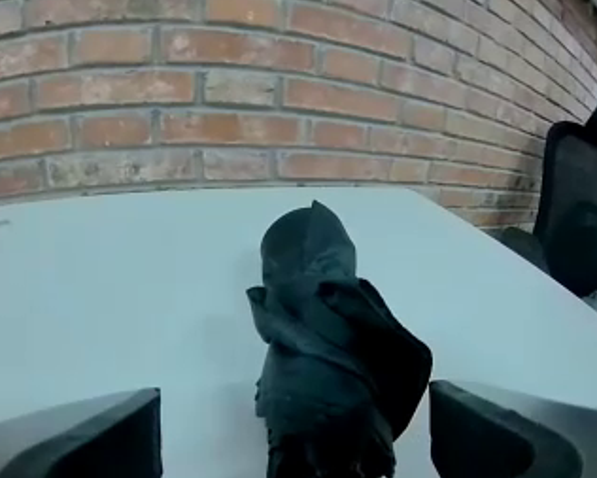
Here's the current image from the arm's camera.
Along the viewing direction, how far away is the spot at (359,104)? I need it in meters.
The camera is 0.465 meters from the spot at (359,104).
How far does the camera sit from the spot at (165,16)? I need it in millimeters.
It's about 306 millimeters away.
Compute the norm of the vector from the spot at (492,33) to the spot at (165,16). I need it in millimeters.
Around 636 millimeters, point to point.
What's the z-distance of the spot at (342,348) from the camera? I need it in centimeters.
10.5 centimeters.
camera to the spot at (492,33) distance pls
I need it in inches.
The spot at (492,33) sits about 18.7 inches away.
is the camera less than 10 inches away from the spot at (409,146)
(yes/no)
No.
